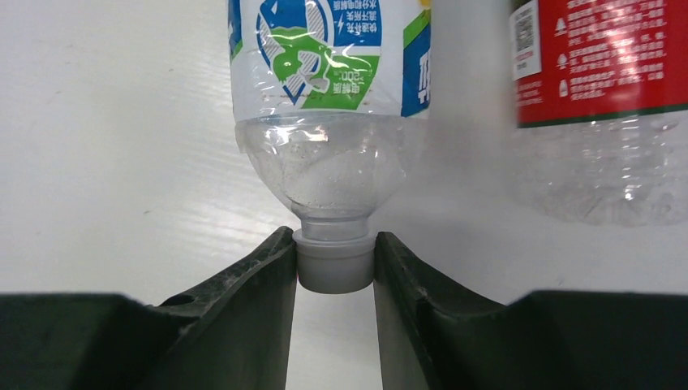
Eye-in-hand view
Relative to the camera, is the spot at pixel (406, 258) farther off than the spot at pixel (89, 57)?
No

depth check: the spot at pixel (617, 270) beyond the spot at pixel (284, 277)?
Yes

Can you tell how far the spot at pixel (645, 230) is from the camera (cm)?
Approx. 16.7 cm

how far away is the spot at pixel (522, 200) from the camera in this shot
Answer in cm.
Approx. 17.1 cm

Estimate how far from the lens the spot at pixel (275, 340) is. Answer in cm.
Approx. 9.7 cm

